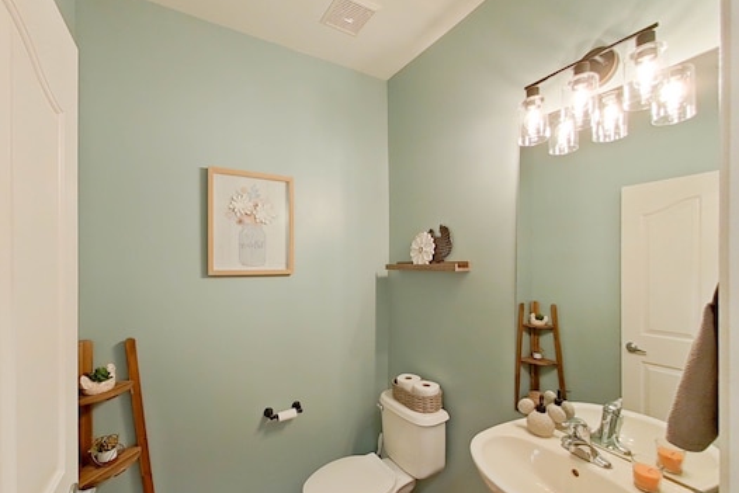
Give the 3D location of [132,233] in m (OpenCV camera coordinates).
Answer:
(-1.04, -0.05, 1.39)

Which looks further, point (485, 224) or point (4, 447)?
point (485, 224)

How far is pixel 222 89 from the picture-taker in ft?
5.37

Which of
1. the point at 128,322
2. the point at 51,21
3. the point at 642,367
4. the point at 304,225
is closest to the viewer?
the point at 51,21

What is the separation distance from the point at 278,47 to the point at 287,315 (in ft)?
4.70

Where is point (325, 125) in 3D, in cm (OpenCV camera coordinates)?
(-26, -68, 192)

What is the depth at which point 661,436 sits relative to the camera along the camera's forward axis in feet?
3.13

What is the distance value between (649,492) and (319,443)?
1457 mm

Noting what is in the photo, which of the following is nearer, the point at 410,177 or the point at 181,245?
the point at 181,245

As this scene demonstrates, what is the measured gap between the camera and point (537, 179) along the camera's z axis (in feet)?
4.43

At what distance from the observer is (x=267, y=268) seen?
1.69 meters

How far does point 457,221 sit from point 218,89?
133 centimetres

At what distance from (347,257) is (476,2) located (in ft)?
4.47

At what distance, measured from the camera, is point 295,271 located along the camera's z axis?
5.83 feet

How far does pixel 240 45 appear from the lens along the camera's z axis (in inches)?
67.0

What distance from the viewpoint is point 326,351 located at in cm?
184

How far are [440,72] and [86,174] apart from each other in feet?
5.58

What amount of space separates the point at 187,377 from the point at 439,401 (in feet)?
4.00

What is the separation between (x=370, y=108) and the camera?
2106 mm

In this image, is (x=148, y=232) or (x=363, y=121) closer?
(x=148, y=232)

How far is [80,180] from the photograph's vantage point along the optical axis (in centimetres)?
130

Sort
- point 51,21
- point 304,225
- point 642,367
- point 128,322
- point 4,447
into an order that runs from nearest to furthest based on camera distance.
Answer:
point 4,447 < point 51,21 < point 642,367 < point 128,322 < point 304,225

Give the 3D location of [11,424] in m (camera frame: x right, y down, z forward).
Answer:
(-0.61, 0.31, 0.51)
